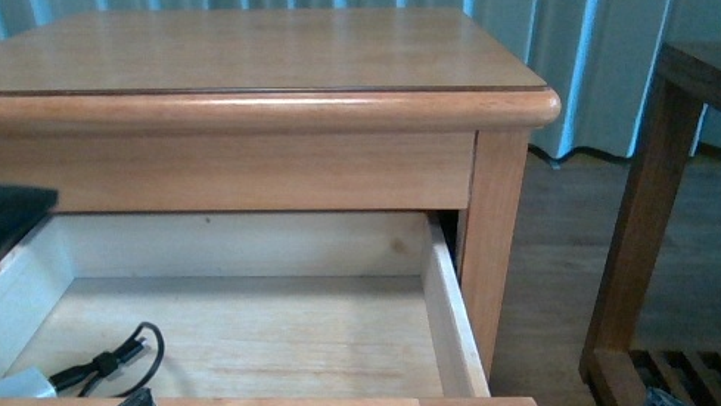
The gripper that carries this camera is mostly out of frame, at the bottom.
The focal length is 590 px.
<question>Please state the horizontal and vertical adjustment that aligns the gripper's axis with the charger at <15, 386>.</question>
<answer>Left 23.0 centimeters / down 19.7 centimeters.</answer>
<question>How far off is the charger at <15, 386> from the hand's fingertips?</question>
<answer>37.9 centimeters.</answer>
